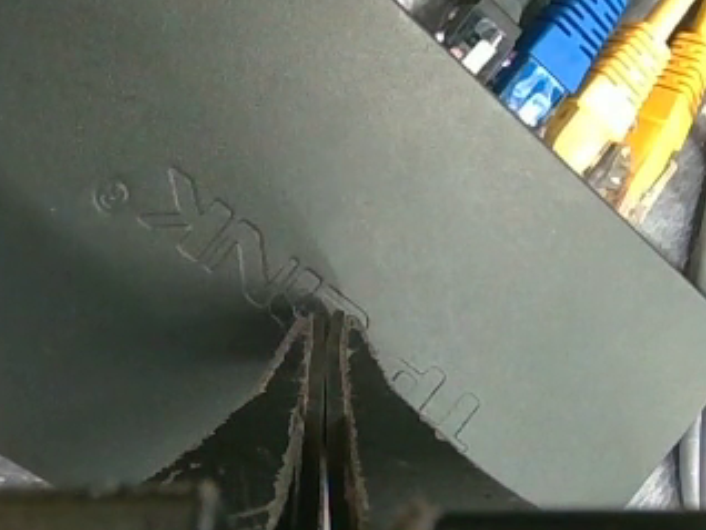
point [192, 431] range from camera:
15.1 centimetres.
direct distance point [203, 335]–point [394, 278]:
3.5 centimetres.
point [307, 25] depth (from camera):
13.9 centimetres.
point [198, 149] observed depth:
13.9 centimetres.
